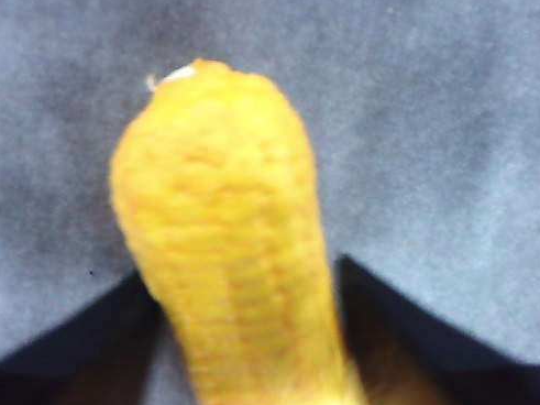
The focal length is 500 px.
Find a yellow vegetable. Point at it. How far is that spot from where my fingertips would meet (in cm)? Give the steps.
Where the fingertips would meet: pixel (251, 272), depth ≈ 13.3 cm
Yellow vegetable: pixel (222, 259), depth ≈ 10.1 cm
Forward = object depth - fingertip depth = 10.1 - 13.3 = -3.2 cm
Right of the fingertips ≈ -0.6 cm
Down from the fingertips ≈ -0.9 cm
Straight-line distance = sqrt(forward^2 + right^2 + down^2) = sqrt((-3.2)^2 + (-0.6)^2 + (-0.9)^2) = 3.4 cm
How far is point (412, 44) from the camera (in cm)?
14.2
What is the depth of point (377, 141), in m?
0.146
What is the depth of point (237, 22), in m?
0.133
